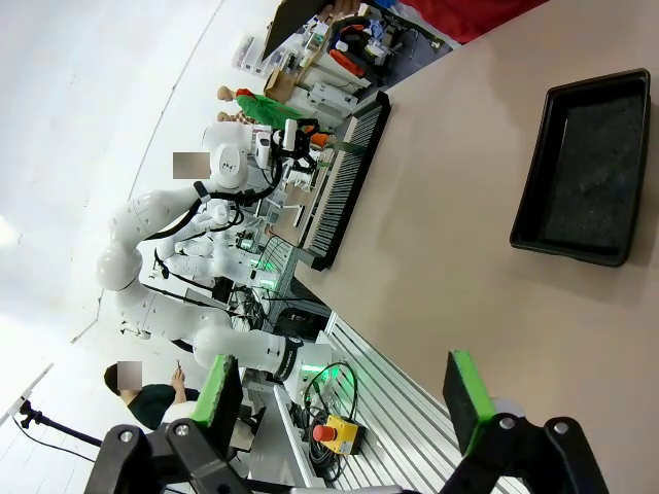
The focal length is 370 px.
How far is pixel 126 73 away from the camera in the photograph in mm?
4424

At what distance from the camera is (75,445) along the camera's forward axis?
2.327 m

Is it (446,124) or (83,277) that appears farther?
(83,277)

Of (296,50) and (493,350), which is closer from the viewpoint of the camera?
(493,350)

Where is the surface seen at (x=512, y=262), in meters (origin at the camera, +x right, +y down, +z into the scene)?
(0.197, 0.008, 0.372)

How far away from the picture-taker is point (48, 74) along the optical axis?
392.3 centimetres

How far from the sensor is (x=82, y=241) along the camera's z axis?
4.746m

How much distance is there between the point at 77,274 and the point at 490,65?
6013mm

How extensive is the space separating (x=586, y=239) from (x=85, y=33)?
636.5 centimetres

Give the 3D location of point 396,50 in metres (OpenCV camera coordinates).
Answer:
(0.789, -2.470, 3.966)

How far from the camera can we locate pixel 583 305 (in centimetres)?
27.0

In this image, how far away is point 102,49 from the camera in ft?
13.684

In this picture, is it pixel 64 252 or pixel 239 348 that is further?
pixel 64 252

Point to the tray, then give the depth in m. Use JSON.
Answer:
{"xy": [587, 166], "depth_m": 0.290}

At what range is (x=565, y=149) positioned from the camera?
0.324 meters

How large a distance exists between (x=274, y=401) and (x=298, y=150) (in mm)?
858

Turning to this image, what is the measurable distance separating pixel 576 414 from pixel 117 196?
578.7cm

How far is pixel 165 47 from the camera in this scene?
4537mm
